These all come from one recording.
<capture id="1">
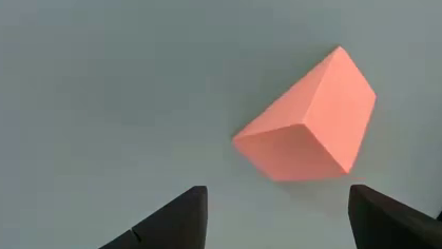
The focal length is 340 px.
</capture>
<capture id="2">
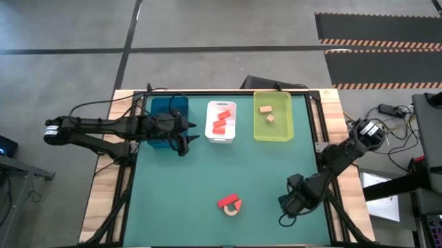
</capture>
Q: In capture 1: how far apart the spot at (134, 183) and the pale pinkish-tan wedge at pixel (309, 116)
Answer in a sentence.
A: As the crow flies, the spot at (134, 183) to the pale pinkish-tan wedge at pixel (309, 116) is 9.1 cm.
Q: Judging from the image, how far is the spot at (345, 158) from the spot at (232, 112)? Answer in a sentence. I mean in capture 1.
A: The spot at (345, 158) and the spot at (232, 112) sit about 5.2 cm from each other.
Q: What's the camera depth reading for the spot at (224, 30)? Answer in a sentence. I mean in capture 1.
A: From the lens, the spot at (224, 30) is about 13.4 cm away.
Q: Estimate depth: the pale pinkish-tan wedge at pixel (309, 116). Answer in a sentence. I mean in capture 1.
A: Seen from the camera, the pale pinkish-tan wedge at pixel (309, 116) lies at a depth of 11.7 cm.
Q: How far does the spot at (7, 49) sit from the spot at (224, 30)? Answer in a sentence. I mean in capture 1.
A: The 3D distance between the spot at (224, 30) and the spot at (7, 49) comes to 8.1 cm.
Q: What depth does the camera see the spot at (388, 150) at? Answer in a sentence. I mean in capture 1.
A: The spot at (388, 150) has a depth from the camera of 16.0 cm.
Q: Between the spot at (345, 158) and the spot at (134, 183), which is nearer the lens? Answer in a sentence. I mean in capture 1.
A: Of the spot at (134, 183) and the spot at (345, 158), the shallower in depth is the spot at (345, 158).
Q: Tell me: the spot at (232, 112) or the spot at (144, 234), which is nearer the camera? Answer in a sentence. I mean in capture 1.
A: Of the spot at (232, 112) and the spot at (144, 234), the camera is closer to the spot at (144, 234).
